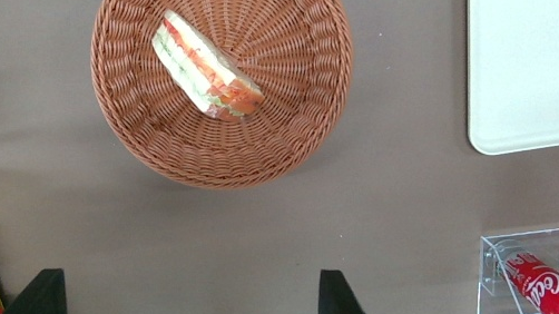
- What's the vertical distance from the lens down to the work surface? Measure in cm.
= 54.3
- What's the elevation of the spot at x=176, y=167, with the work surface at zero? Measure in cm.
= 5.2
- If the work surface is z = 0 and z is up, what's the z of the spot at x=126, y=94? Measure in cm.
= 2.9
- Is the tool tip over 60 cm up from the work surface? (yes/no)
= no
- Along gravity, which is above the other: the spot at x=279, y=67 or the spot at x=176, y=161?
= spot at x=176, y=161
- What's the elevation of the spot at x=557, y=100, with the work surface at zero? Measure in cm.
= 0.0
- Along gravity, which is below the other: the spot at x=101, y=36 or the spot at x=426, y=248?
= spot at x=426, y=248
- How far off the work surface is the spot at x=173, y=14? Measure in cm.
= 3.5
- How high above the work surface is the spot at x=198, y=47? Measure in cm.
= 8.8
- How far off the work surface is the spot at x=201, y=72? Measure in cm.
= 11.0
